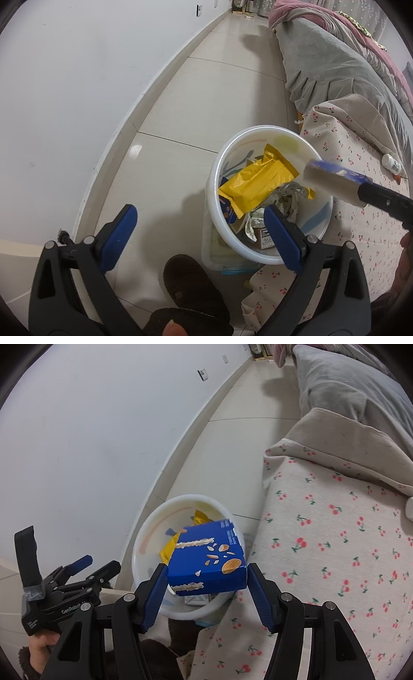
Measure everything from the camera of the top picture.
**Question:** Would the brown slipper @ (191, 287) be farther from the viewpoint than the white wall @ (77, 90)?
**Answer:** Yes.

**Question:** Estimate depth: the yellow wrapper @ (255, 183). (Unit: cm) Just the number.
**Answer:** 21.7

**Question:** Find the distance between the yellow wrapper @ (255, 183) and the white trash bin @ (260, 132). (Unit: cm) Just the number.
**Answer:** 7.3

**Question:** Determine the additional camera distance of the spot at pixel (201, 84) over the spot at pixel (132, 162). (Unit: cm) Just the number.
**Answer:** 16.8

